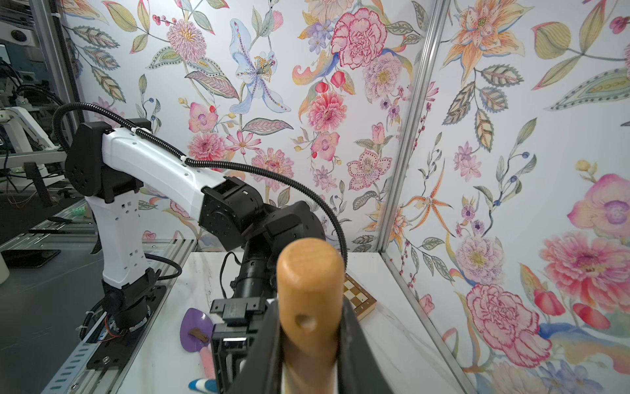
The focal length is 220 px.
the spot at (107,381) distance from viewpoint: 42.6 cm.
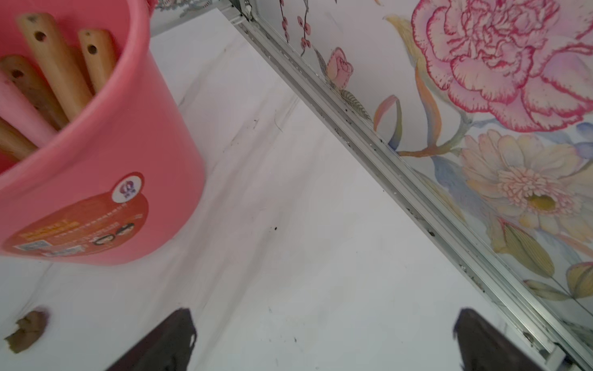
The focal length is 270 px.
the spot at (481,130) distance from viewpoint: 25.9 cm.
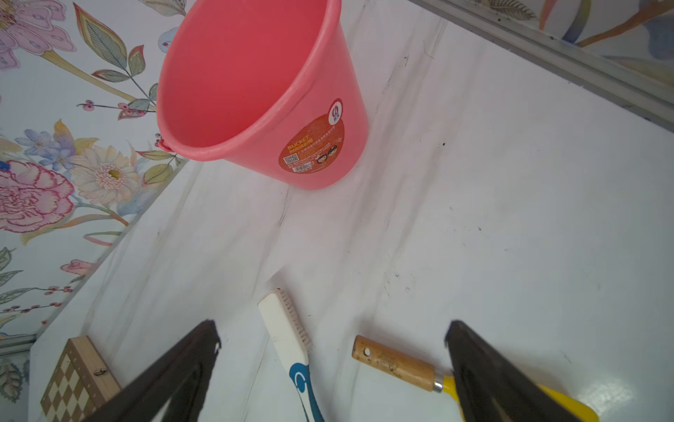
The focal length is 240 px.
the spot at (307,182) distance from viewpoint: 30.7 cm.
